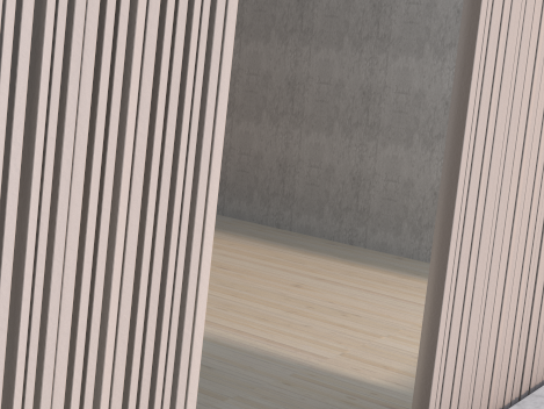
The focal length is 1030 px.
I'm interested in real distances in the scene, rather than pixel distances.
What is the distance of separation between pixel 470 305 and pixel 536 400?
1.81 feet

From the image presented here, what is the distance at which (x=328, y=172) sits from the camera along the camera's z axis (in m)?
6.14

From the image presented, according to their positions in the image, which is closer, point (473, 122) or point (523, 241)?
point (473, 122)

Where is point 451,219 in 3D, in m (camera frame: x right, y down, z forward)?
(0.39, 0.03, 2.32)

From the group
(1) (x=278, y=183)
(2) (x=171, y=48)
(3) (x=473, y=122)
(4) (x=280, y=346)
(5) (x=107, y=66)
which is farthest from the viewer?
(1) (x=278, y=183)

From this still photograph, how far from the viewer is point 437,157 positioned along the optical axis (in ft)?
19.0

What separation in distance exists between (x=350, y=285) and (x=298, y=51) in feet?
5.61

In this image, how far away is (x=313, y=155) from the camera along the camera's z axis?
6.19 metres

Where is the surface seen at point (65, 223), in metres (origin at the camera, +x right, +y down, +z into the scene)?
(-0.25, 0.02, 1.23)

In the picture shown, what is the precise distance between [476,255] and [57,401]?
54.8 inches

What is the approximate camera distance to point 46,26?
3.76 ft

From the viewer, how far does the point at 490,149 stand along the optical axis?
2420 millimetres

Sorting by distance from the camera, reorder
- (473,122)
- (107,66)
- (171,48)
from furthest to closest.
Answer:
(473,122), (171,48), (107,66)

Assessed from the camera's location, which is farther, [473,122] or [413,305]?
[413,305]

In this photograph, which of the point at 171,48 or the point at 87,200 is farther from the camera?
the point at 171,48

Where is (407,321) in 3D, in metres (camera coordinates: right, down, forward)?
(0.58, 0.50, 4.57)

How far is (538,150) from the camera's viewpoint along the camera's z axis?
8.94ft

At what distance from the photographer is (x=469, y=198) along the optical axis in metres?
2.36

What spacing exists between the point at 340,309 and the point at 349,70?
1877 millimetres

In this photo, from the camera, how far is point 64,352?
1.28 metres

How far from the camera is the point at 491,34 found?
2308mm

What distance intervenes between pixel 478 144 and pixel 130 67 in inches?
48.6

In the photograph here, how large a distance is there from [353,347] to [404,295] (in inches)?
39.9
